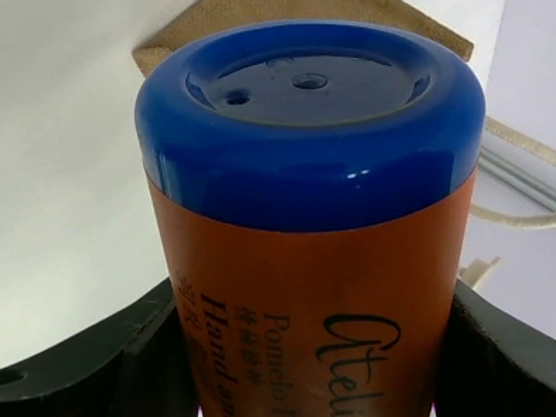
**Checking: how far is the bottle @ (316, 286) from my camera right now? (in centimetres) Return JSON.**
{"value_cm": 8.4}

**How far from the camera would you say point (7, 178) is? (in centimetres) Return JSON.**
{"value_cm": 32.1}

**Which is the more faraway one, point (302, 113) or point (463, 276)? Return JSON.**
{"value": "point (463, 276)"}

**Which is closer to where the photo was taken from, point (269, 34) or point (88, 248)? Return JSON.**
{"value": "point (269, 34)"}

